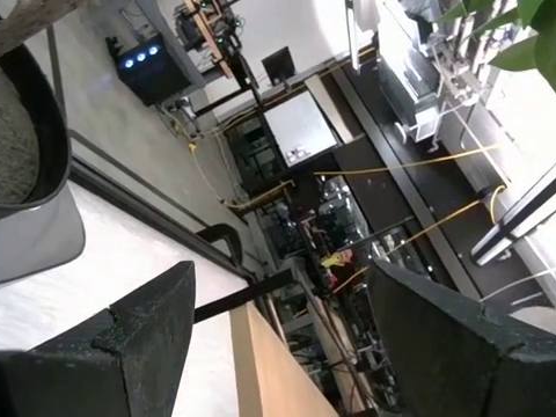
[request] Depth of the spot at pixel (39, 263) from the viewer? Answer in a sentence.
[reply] The camera is separated from the spot at pixel (39, 263) by 0.6ft.
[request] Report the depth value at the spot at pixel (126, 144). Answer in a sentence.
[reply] The distance from the camera to the spot at pixel (126, 144) is 8.0ft.
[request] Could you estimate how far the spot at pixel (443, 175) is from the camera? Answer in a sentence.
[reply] The spot at pixel (443, 175) sits 13.5ft from the camera.
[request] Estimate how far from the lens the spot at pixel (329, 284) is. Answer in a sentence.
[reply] The spot at pixel (329, 284) sits 11.9ft from the camera.
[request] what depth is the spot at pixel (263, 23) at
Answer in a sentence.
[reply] The camera is separated from the spot at pixel (263, 23) by 12.2ft.
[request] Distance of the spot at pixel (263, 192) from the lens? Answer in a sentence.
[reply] The spot at pixel (263, 192) appears at a camera distance of 13.5ft.
